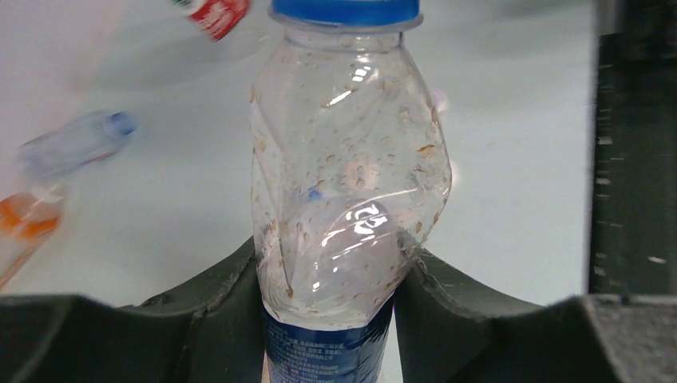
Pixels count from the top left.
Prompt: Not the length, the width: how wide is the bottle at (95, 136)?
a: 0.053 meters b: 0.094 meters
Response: a: 0.053 meters

